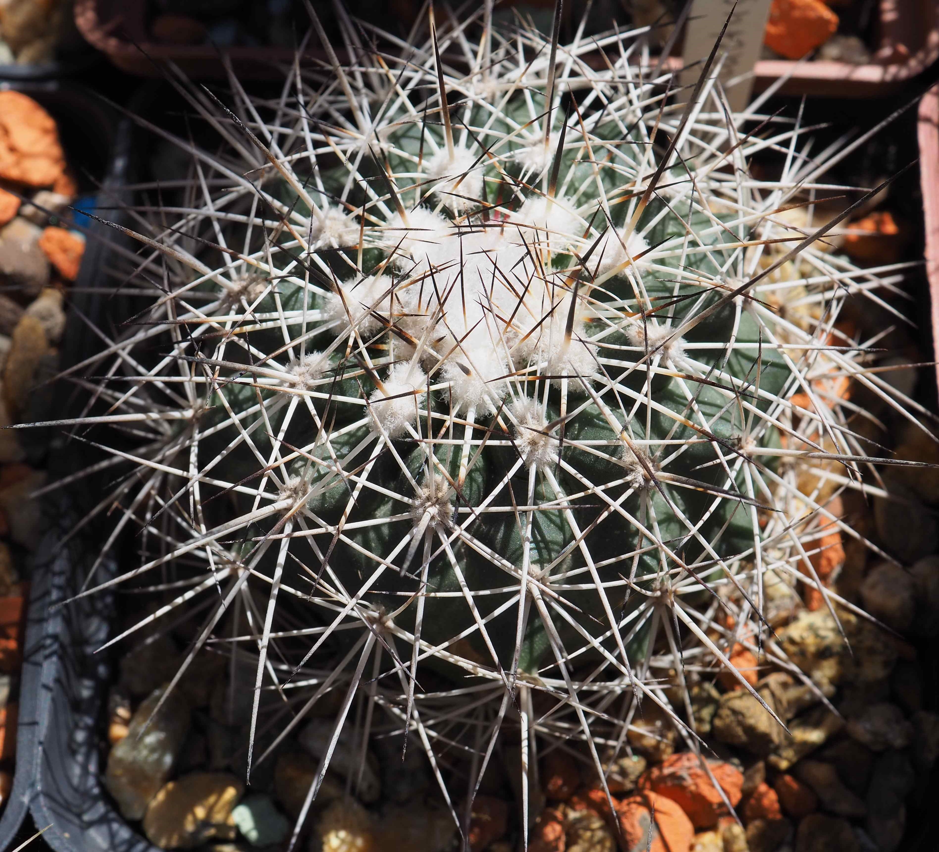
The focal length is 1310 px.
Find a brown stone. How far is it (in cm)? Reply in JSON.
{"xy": [695, 786], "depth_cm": 16.2}
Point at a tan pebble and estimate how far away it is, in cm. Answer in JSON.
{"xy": [147, 753], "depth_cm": 16.6}
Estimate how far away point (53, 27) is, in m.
0.217
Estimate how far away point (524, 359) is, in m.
0.134
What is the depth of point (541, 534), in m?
0.135
